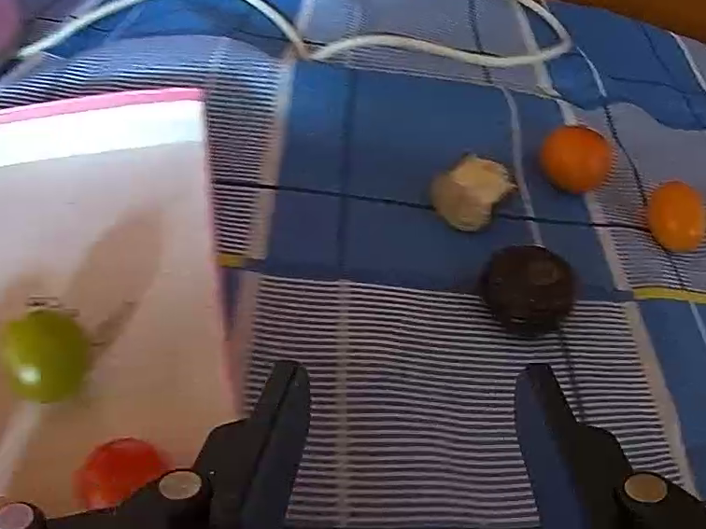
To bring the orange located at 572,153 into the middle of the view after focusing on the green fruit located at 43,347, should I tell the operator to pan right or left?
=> right
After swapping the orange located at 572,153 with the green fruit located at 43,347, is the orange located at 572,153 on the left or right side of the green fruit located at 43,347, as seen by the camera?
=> left
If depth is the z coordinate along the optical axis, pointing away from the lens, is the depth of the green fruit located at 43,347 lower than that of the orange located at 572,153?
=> yes
